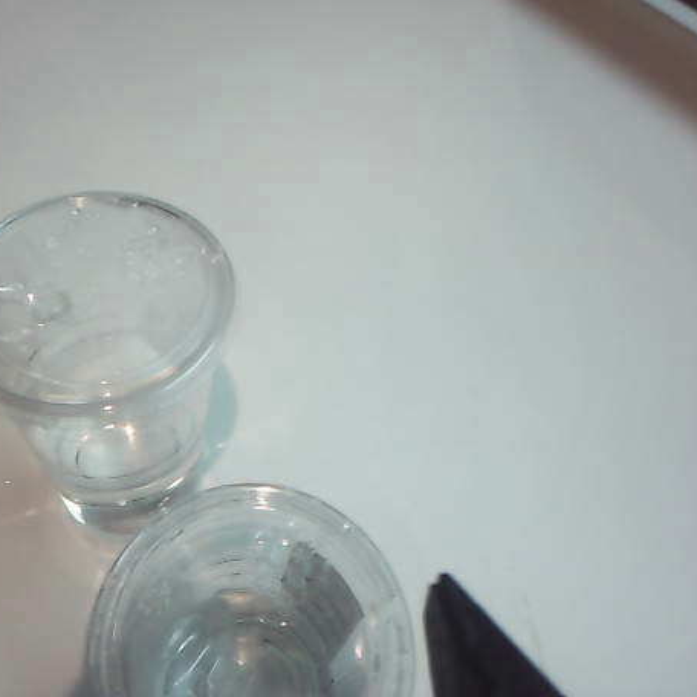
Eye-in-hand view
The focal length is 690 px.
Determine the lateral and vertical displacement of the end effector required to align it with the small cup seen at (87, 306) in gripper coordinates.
left by 0.049 metres; down by 0.032 metres
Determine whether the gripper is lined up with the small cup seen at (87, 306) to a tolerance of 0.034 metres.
no
